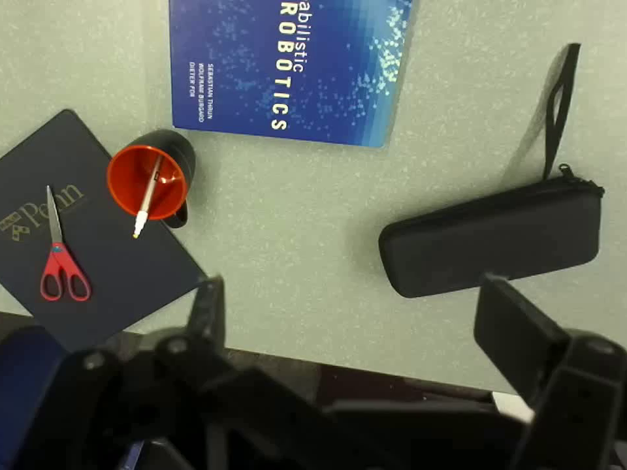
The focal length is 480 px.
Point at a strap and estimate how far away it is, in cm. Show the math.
Pixel: (553, 140)
Edge pixels: (545, 178), (569, 44)
Size in pixels = √((569 - 545)² + (178 - 44)²) = 136 px
Real size ≈ 14.0 cm
Depth = focal length × real size / size in pixels = 480 × 14.0 / 136 = 49.4 cm
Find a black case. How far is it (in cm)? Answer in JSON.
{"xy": [495, 237], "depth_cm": 53.6}
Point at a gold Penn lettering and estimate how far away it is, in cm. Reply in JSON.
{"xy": [70, 194], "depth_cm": 62.7}
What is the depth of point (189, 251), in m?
0.665
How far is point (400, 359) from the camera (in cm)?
71.2
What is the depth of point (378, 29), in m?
0.466
